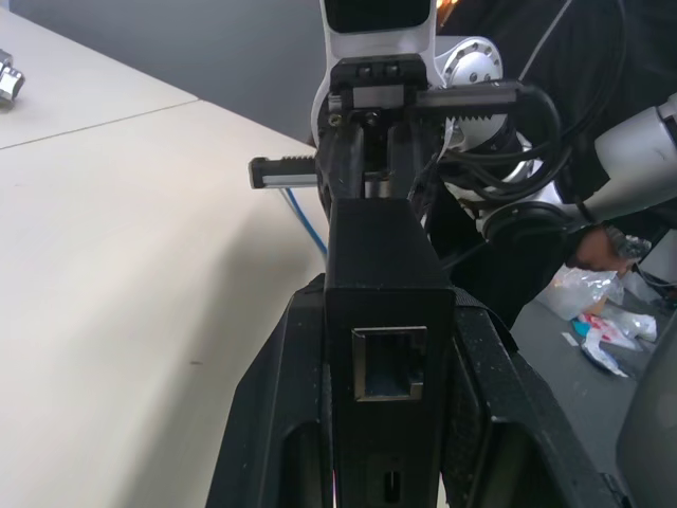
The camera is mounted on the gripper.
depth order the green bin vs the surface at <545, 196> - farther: Not in view
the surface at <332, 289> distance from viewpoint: 6.4 cm
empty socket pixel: <390, 363>
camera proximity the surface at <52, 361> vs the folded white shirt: Can't see any folded white shirt
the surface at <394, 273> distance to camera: 6.8 cm
